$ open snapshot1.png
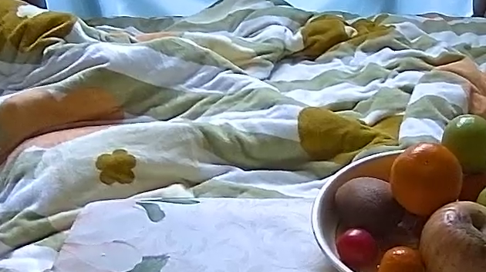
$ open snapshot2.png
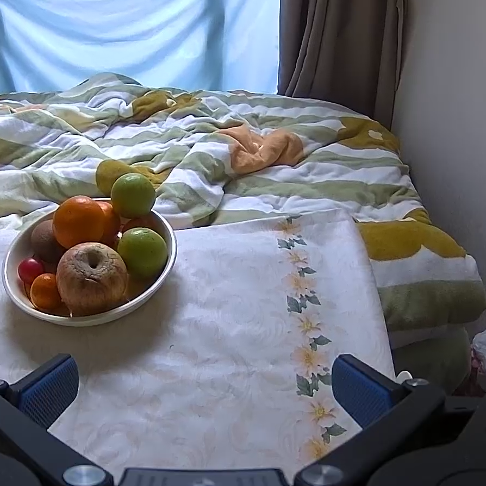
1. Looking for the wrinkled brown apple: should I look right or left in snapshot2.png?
left
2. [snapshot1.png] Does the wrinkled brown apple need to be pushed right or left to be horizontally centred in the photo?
left
